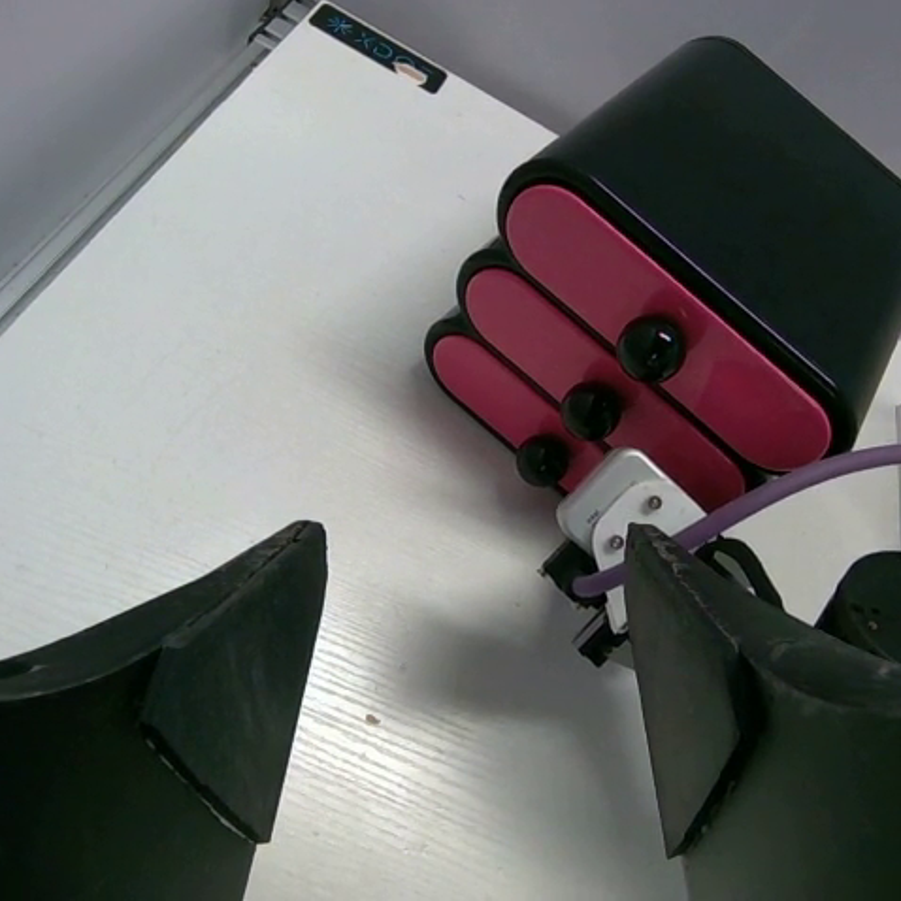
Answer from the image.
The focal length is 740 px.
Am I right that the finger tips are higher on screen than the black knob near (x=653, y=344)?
No.
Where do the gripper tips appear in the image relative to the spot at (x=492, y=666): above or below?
Above.
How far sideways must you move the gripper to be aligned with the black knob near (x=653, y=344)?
7.0 cm right.
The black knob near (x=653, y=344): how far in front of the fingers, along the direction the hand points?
About 15.6 cm.
